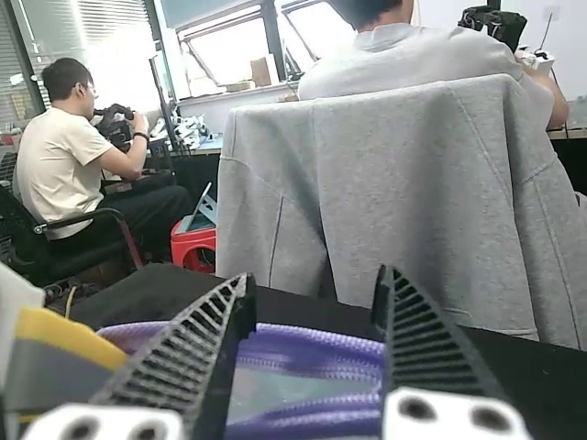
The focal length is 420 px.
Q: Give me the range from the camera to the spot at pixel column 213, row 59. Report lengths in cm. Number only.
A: 306
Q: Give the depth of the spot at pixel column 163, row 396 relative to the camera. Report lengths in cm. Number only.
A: 8
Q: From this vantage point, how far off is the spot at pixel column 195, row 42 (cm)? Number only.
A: 310
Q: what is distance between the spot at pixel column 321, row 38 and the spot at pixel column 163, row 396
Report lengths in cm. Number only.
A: 279
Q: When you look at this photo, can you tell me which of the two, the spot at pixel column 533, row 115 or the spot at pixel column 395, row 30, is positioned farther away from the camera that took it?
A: spot at pixel column 395, row 30
